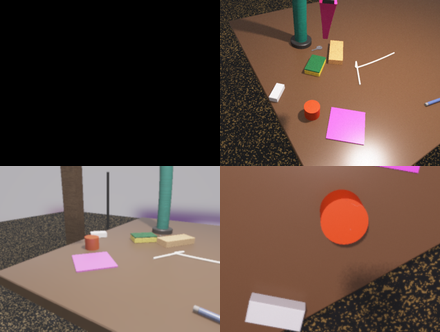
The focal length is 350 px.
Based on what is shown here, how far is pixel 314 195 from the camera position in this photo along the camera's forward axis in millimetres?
370

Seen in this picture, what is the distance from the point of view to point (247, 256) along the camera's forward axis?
1.288ft

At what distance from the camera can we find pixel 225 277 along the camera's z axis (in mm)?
401

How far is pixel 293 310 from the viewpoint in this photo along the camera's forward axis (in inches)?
15.66

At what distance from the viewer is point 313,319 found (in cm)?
128.9

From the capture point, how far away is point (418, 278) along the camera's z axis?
1.25m
